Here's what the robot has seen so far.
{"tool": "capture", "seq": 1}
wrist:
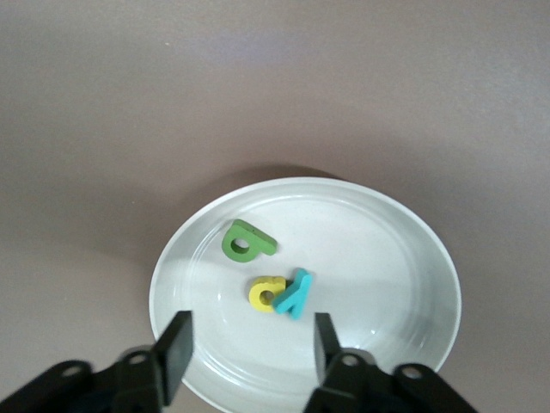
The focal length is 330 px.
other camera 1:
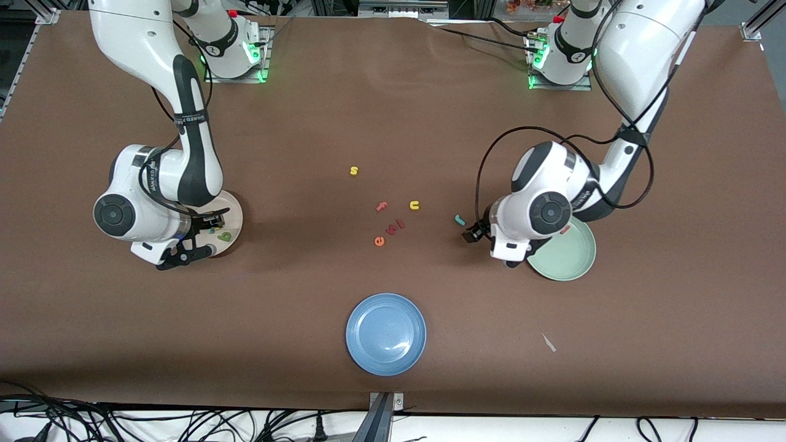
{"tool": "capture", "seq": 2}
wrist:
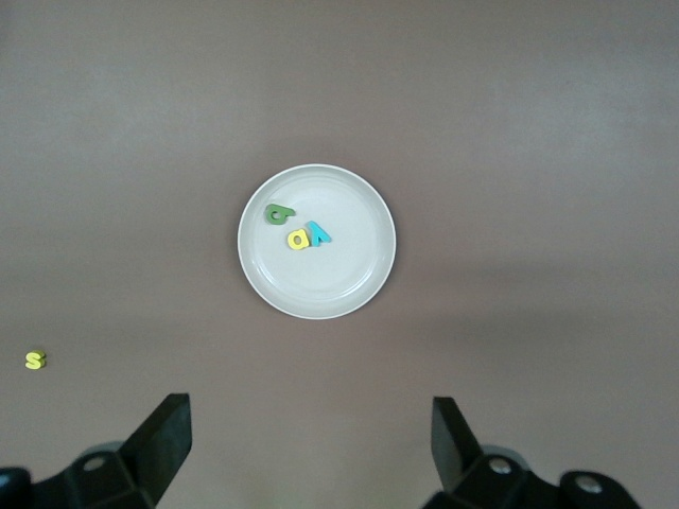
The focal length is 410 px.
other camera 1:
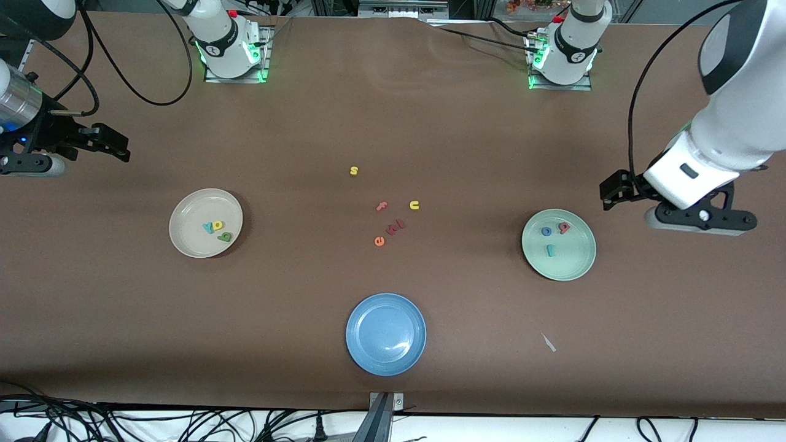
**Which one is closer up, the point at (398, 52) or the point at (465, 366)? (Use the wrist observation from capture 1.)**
The point at (398, 52).

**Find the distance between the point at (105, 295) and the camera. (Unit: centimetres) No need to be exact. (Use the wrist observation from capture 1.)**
24 cm.

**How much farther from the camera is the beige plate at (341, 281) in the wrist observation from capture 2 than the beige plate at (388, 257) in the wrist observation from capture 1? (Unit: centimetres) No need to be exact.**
33 cm.

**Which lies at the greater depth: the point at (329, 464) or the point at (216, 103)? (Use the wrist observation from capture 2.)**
The point at (329, 464).

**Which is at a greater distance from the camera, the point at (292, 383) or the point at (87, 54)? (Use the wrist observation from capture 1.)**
The point at (292, 383).

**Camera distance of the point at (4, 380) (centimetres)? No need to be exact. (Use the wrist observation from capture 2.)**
57 cm.

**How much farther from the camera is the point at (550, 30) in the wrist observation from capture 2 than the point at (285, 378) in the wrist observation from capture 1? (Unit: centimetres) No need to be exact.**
24 cm.

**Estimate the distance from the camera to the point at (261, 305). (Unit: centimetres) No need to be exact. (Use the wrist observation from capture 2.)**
56 cm.

